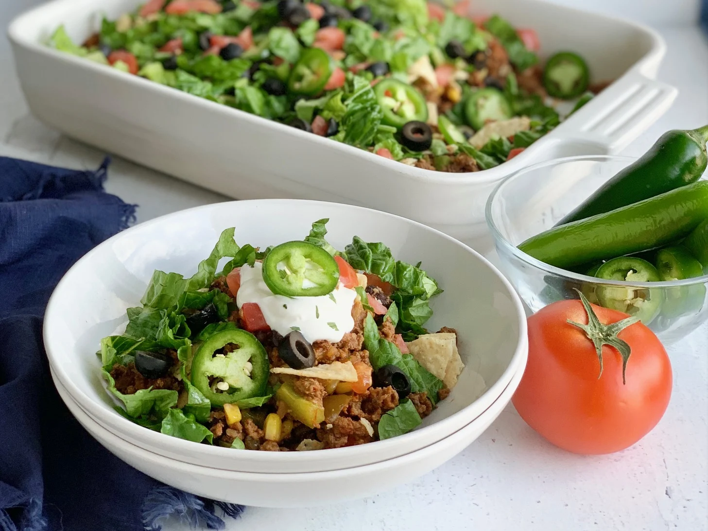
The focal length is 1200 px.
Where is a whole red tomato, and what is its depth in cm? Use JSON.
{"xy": [580, 386], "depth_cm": 53.7}
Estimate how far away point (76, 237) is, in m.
0.671
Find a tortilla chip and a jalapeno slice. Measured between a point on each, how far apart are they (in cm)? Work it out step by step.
Tortilla chip: pixel (323, 371), depth ≈ 51.2 cm
Jalapeno slice: pixel (230, 368), depth ≈ 51.6 cm
Gap in the image plane ≈ 4.0 cm
Depth gap = 51.6 - 51.2 = 0.4 cm
Straight-line distance = √(gap in the image plane² + depth gap²) = √(4.0² + 0.4²) = 4.0 cm
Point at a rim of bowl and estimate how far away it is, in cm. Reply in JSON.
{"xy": [283, 457], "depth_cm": 46.2}
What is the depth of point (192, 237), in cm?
60.9
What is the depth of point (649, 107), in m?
0.744
